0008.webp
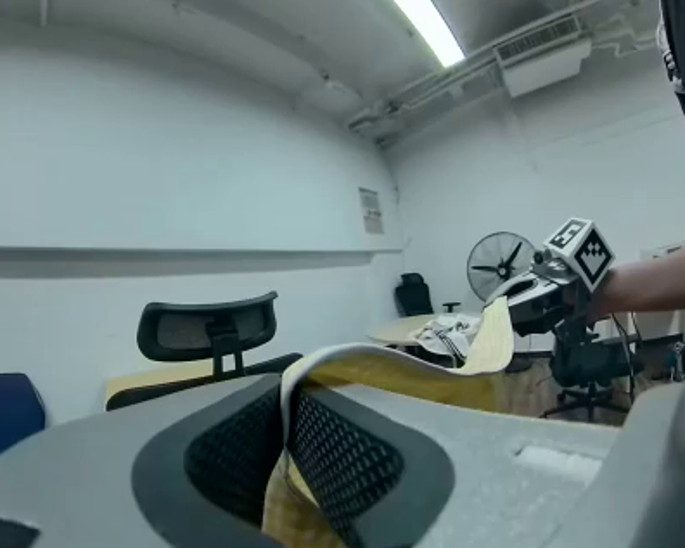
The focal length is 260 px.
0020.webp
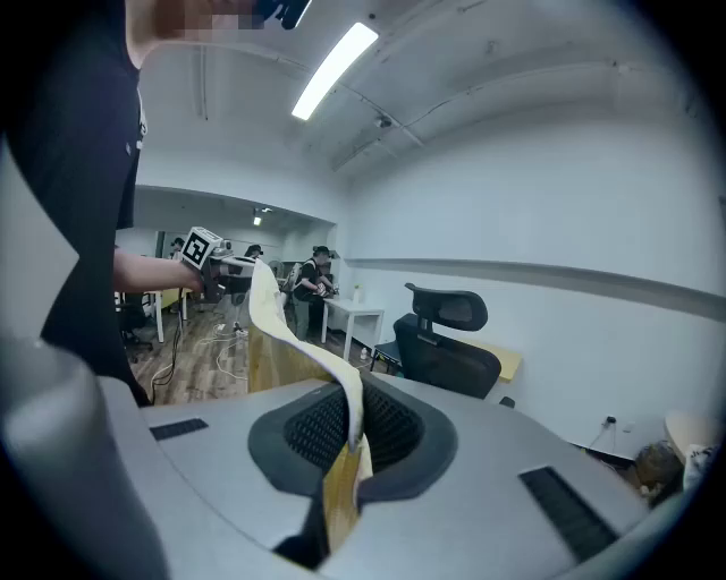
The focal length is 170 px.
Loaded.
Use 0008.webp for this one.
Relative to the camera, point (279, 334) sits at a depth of 2.12 metres.
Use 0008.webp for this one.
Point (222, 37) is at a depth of 1.43 metres.
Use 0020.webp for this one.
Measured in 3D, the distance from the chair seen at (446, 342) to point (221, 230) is 6.87 metres.
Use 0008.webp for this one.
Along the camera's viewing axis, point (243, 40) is 1.52 metres out.
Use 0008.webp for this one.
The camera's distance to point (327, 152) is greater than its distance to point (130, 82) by 1.54 metres.
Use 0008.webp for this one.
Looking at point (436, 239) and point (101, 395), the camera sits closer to point (101, 395).
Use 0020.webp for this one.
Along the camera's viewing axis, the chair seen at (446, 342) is 0.59 metres out.
